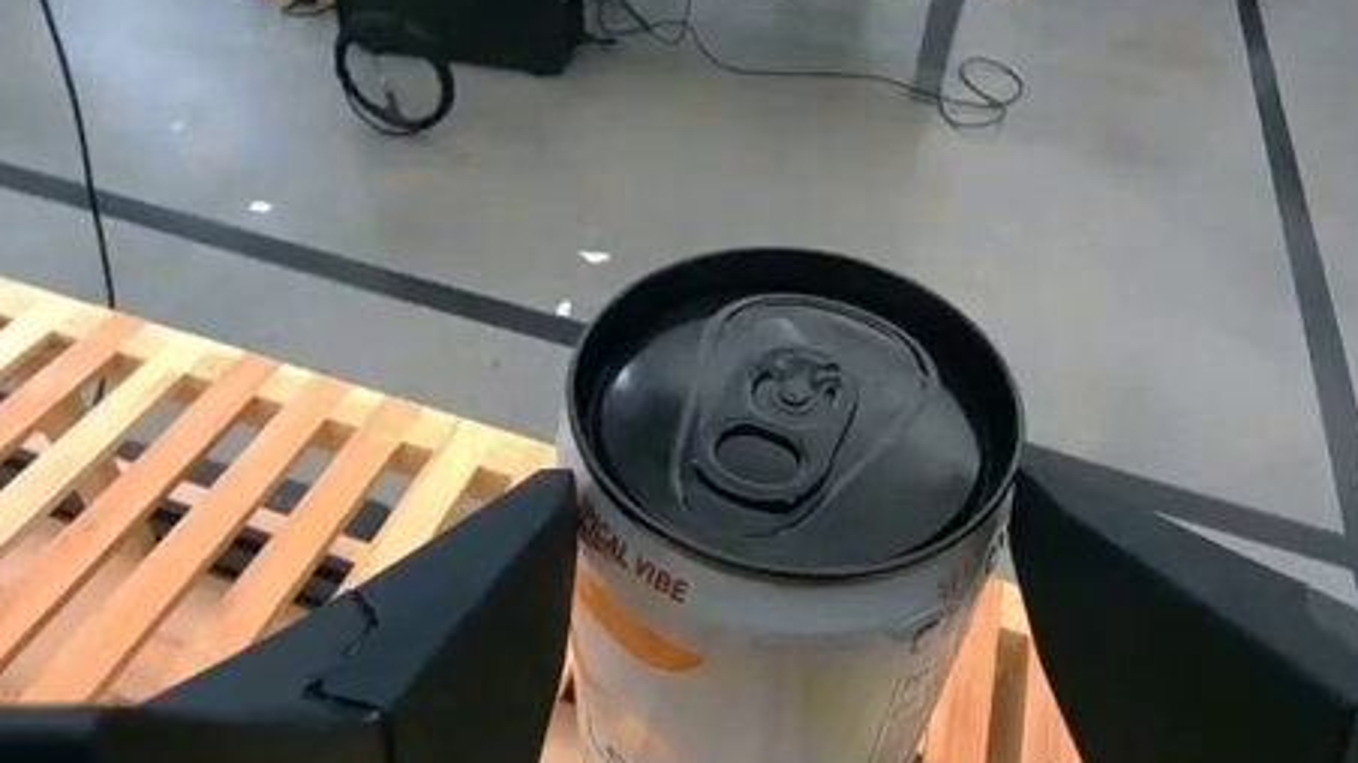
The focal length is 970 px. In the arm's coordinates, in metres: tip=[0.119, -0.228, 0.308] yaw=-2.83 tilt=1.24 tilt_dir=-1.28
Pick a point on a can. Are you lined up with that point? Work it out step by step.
Can: pixel (791, 542)
Spot straight below the gripper: (807, 507)
Offset right in the image ≈ -0.002 m
Offset up in the image ≈ -0.004 m
Image right, in the arm's axes = (cos(yaw), sin(yaw)) = (cos(-2.83), sin(-2.83)) = (-0.952, -0.307)
Image up, in the arm's axes = (-sin(yaw), cos(yaw)) = (0.307, -0.952)
Move = offset right × image right + offset up × image up = -0.002 × (-0.952, -0.307) + (-0.004) × (0.307, -0.952) = (0.001, 0.004) m
Goal = tip + move = (0.119, -0.228) + (0.001, 0.004) = (0.120, -0.224) m
Length of the move = √(0.001² + 0.004²) = 0.004 m
Lined up (within 0.02 m)? 0.004 < 0.02, so yes
